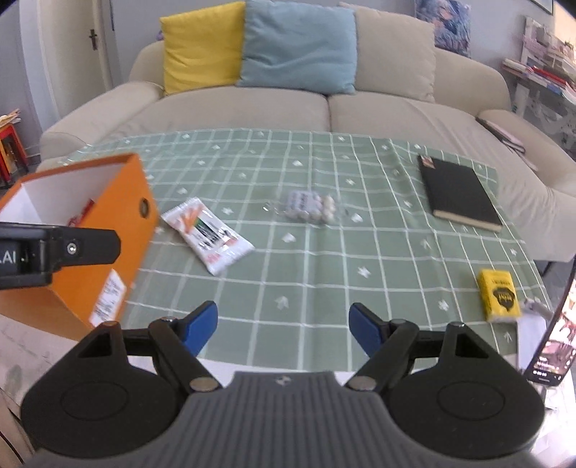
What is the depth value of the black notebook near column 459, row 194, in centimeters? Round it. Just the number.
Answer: 42
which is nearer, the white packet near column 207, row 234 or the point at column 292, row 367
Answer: point at column 292, row 367
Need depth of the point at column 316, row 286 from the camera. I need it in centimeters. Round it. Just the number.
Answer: 30
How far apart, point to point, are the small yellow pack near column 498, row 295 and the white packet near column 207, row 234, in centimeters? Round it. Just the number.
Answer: 39
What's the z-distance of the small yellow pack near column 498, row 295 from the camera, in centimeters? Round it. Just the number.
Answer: 26
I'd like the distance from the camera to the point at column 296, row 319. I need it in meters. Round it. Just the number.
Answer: 0.27
